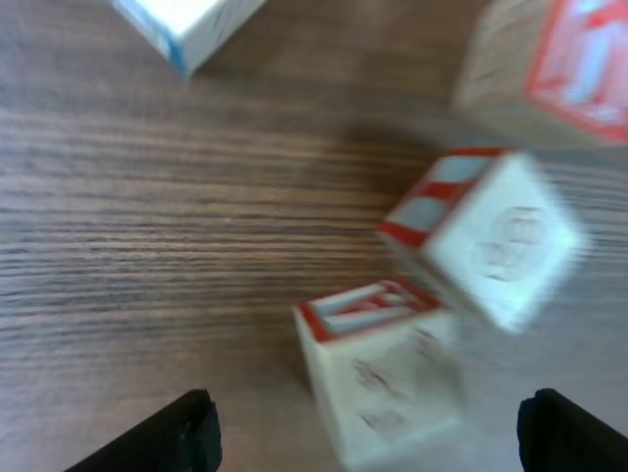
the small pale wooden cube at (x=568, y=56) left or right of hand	right
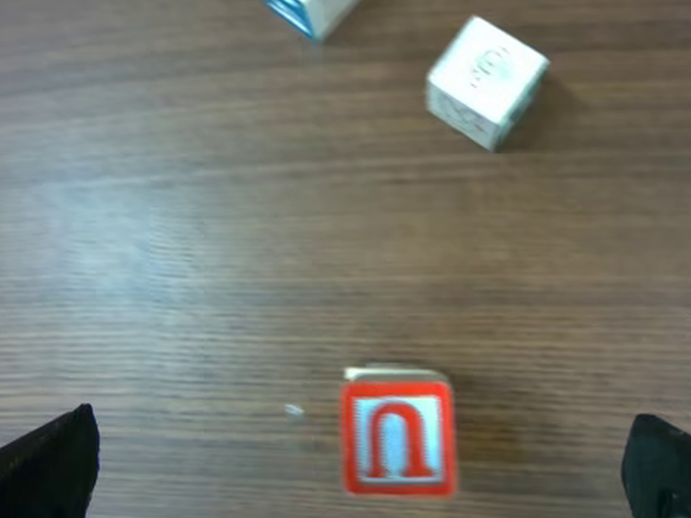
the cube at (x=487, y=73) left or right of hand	right
